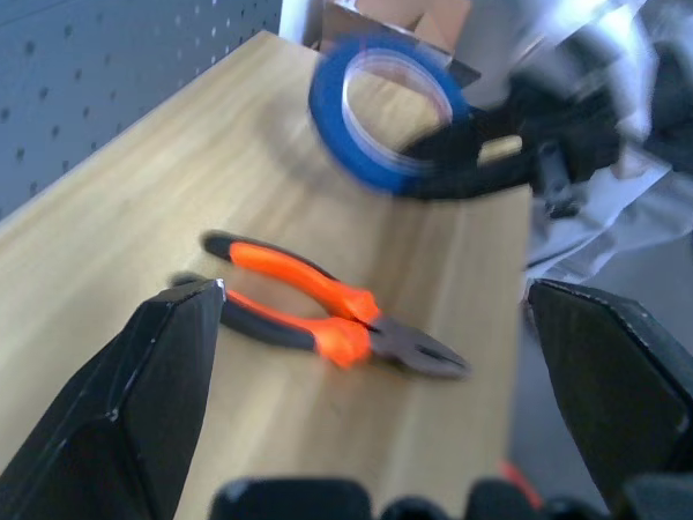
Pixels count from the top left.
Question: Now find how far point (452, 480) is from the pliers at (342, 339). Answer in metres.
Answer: 0.082

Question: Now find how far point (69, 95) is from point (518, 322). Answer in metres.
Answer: 0.291

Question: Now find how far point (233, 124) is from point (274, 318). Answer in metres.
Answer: 0.181

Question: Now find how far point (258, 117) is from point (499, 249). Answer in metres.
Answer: 0.207

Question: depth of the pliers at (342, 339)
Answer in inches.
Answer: 8.9

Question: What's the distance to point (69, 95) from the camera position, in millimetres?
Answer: 250

